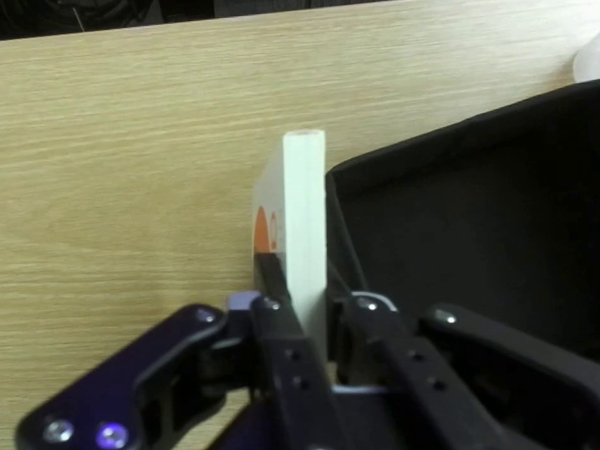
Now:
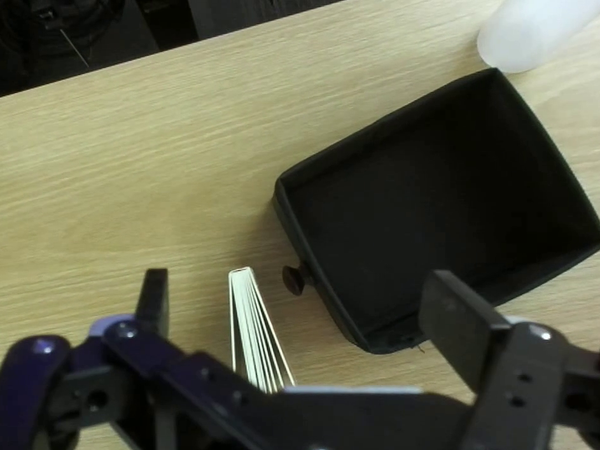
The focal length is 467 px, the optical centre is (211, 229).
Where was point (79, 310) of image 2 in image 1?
[26, 318]
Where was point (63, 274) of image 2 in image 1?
[15, 267]
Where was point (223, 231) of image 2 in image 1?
[234, 243]
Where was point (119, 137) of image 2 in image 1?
[122, 109]
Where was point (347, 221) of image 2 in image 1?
[396, 254]
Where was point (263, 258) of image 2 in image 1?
hidden
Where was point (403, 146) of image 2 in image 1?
[476, 171]
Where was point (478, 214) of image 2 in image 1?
[567, 271]
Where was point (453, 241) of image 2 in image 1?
[533, 301]
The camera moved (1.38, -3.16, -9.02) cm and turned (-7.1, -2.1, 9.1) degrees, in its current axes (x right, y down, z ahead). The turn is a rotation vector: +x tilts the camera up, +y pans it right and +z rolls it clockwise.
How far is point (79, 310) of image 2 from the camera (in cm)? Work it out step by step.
Match in image 1: (26, 318)
Lens distortion: small
Corrected for the turn = (26, 318) rotated by (7.1, 2.1, -9.1) degrees = (60, 284)
Shift in y = 284 - 310 = -26 px
Pixels from centre = 284 - 229 = 55 px
Depth = (focal length * move down - pixels from centre * move ahead) / shift = (467 * (-3.16) - 55 * (-9.02)) / (-26) = (-1475.72 - (-496.1)) / (-26) = -979.62 / (-26) = 37.7 cm
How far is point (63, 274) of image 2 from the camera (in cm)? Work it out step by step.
Match in image 1: (15, 267)
Lens distortion: small
Corrected for the turn = (15, 267) rotated by (7.1, 2.1, -9.1) degrees = (40, 238)
Shift in y = 238 - 274 = -36 px
Pixels from centre = 238 - 229 = 9 px
Depth = (focal length * move down - pixels from centre * move ahead) / shift = (467 * (-3.16) - 9 * (-9.02)) / (-36) = (-1475.72 - (-81.18)) / (-36) = -1394.54 / (-36) = 38.7 cm
